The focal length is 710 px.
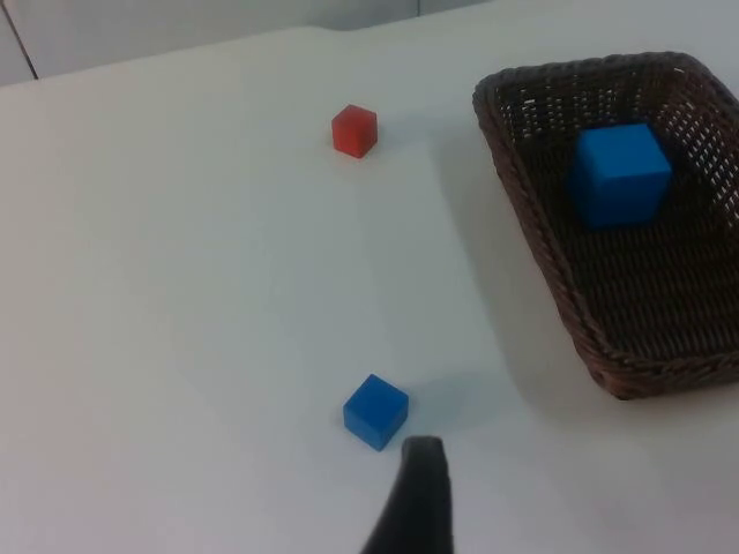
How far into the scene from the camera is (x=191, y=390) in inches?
18.02

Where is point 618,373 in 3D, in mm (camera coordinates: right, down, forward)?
(130, 45, 380)

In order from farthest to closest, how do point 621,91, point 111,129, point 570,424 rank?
point 111,129, point 621,91, point 570,424

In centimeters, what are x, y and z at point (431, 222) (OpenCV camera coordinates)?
(4.5, -5.3, 55.1)

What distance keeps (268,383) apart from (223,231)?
0.148 metres

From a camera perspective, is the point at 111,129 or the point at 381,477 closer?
the point at 381,477

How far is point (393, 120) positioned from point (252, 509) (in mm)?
368

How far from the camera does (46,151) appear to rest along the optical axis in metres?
0.616

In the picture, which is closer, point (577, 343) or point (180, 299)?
point (577, 343)

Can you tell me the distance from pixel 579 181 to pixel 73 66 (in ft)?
1.610

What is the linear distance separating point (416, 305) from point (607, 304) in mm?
129

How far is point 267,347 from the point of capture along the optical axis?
47.8 centimetres

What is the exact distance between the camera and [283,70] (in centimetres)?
68.7

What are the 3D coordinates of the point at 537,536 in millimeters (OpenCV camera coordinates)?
(90, 136, 393)

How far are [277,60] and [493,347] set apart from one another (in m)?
0.388

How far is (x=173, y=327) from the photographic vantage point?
49.1cm

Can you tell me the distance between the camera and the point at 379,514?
0.403 m

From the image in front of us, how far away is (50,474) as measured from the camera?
42.3cm

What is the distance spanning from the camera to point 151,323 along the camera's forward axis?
1.620 feet

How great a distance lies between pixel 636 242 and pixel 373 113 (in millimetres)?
234

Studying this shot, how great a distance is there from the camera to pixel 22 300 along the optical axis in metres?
0.509

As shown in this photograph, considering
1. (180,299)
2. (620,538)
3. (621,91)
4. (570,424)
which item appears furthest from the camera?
(621,91)

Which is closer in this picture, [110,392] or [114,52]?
[110,392]
